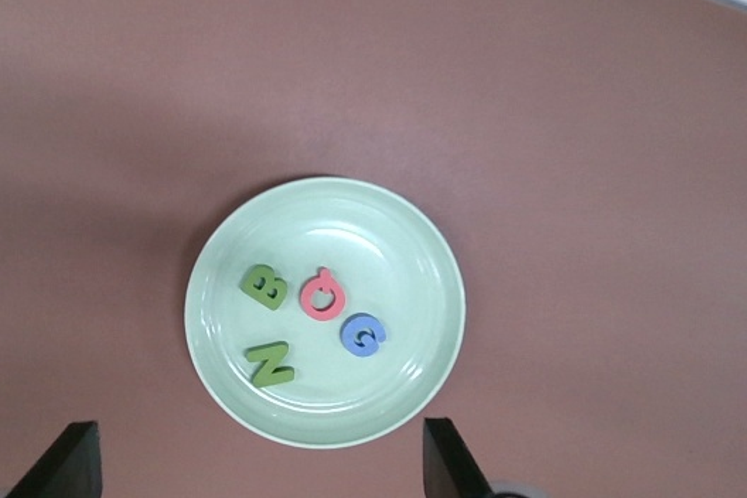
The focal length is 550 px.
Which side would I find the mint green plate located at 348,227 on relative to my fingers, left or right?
right
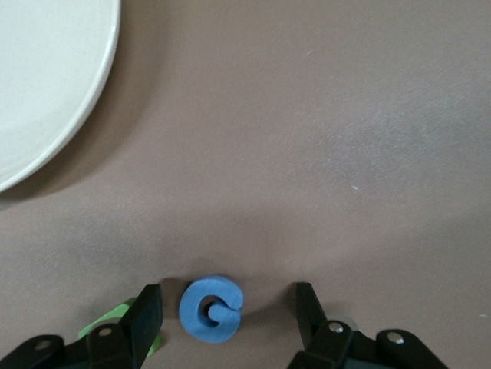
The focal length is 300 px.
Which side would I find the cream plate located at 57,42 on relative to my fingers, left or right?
left
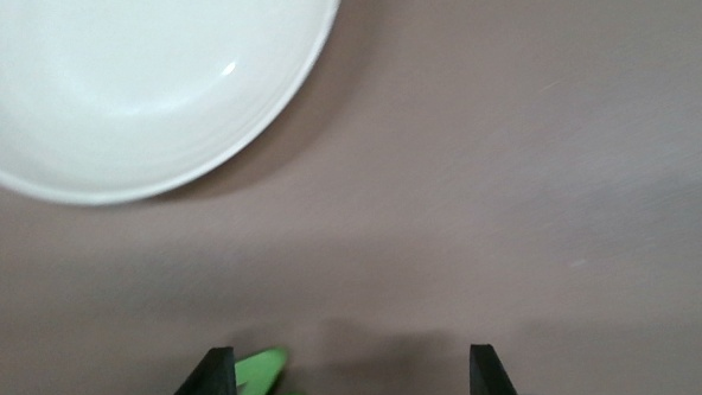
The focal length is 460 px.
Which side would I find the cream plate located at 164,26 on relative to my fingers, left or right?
left
